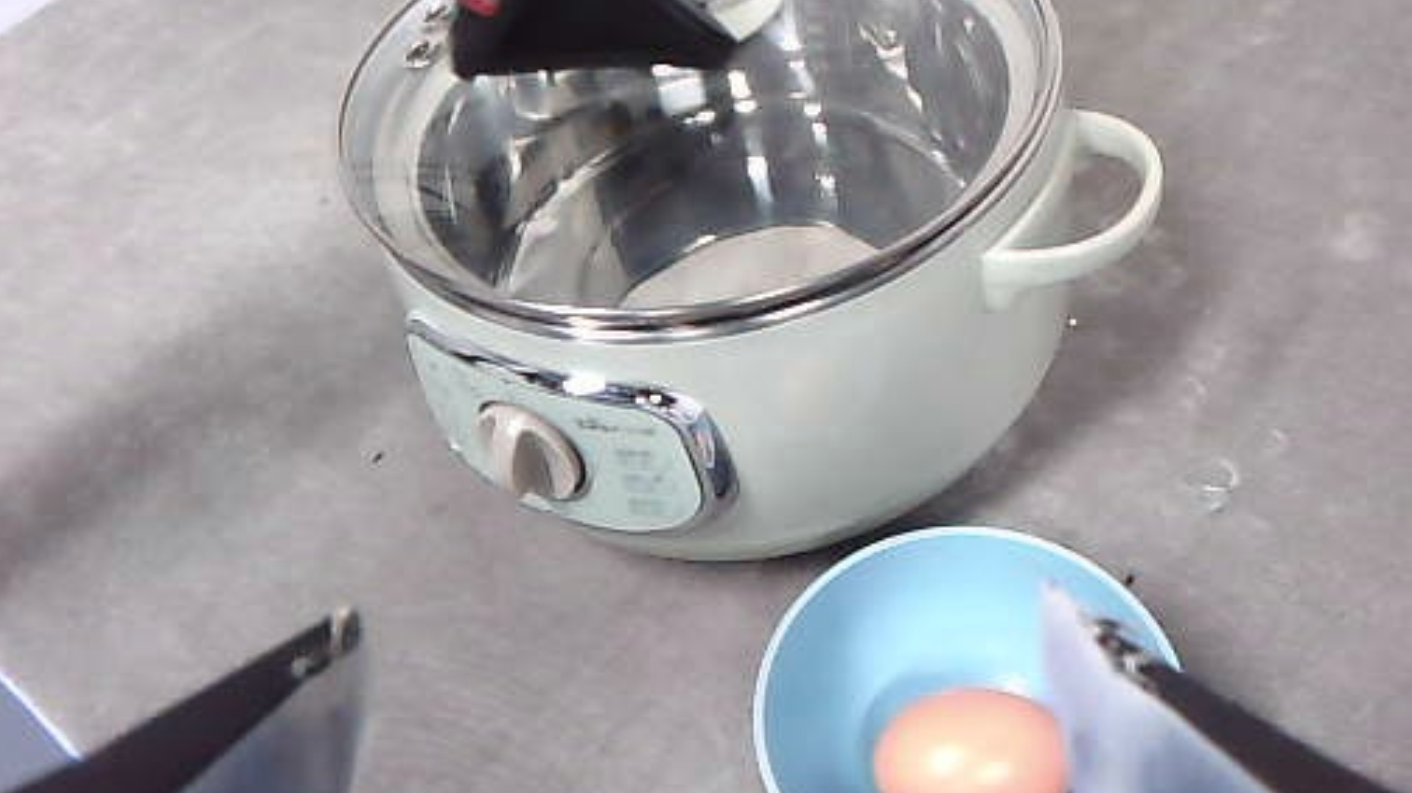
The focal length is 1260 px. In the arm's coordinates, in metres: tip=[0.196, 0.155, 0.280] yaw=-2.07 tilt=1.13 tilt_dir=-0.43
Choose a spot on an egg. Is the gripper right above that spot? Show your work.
Egg: at (970, 757)
Where the gripper would land: below the image
Offset right in the image ≈ 0.045 m
Offset up in the image ≈ 0.101 m
Image right, in the arm's axes = (cos(yaw), sin(yaw)) = (cos(-2.07), sin(-2.07)) = (-0.479, -0.878)
Image up, in the arm's axes = (-sin(yaw), cos(yaw)) = (0.878, -0.479)
Move = offset right × image right + offset up × image up = 0.045 × (-0.479, -0.878) + 0.101 × (0.878, -0.479) = (0.067, -0.088) m
New position = tip + move = (0.196, 0.155) + (0.067, -0.088) = (0.263, 0.067) m
Length of the move = √(0.067² + (-0.088)²) = 0.111 m
Lined up (within 0.02 m)? 0.111 ≥ 0.02, so no
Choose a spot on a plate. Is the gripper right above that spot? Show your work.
Plate: at (819, 699)
Where the gripper would land: below the image
Offset right in the image ≈ 0.002 m
Offset up in the image ≈ 0.125 m
Image right, in the arm's axes = (cos(yaw), sin(yaw)) = (cos(-2.07), sin(-2.07)) = (-0.479, -0.878)
Image up, in the arm's axes = (-sin(yaw), cos(yaw)) = (0.878, -0.479)
Move = offset right × image right + offset up × image up = 0.002 × (-0.479, -0.878) + 0.125 × (0.878, -0.479) = (0.109, -0.062) m
New position = tip + move = (0.196, 0.155) + (0.109, -0.062) = (0.305, 0.093) m
Length of the move = √(0.109² + (-0.062)²) = 0.125 m
Lined up (within 0.02 m)? 0.125 ≥ 0.02, so no
